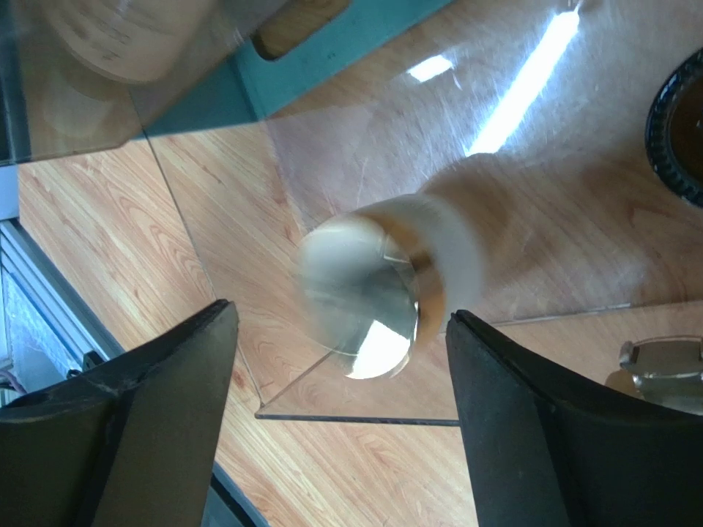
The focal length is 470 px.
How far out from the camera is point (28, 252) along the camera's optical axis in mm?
539

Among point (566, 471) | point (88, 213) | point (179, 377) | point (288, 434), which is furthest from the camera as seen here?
point (88, 213)

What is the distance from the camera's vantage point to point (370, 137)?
0.22 m

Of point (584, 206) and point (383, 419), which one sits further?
point (383, 419)

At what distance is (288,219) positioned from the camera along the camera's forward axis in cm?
27.4

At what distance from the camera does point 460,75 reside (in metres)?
0.19

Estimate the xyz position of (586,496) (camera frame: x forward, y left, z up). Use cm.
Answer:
(6.5, -3.2, -3.2)

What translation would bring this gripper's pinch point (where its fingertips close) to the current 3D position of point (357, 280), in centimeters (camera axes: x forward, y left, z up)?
(3.6, -0.6, 1.0)

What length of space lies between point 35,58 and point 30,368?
70.6 cm

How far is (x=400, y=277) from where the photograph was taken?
0.577 feet

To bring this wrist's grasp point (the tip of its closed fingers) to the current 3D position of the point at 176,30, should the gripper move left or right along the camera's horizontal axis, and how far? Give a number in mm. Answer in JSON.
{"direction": "left", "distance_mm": 44}

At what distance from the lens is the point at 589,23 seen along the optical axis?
160 millimetres

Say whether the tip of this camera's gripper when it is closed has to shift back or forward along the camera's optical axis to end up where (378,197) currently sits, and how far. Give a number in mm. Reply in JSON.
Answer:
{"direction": "forward", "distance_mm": 83}

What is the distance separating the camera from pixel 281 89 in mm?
238

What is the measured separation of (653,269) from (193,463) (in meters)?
0.17

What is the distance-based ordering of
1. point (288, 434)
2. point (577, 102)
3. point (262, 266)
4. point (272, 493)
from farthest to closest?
point (272, 493), point (288, 434), point (262, 266), point (577, 102)

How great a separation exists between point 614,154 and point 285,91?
0.15m

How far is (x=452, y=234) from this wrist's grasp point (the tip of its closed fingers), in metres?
0.07

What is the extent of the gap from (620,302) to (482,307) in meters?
0.06

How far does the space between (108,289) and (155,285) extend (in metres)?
0.09

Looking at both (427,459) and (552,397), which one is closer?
(552,397)

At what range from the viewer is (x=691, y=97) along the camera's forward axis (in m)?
0.15

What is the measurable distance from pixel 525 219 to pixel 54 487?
18.0 centimetres

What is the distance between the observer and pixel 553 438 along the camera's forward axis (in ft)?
0.24

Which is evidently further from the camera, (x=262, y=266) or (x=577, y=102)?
(x=262, y=266)

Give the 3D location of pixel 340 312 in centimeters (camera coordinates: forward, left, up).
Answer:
(19.4, 0.4, -2.0)

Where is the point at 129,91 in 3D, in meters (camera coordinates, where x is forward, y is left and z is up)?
(0.149, 0.071, 0.055)
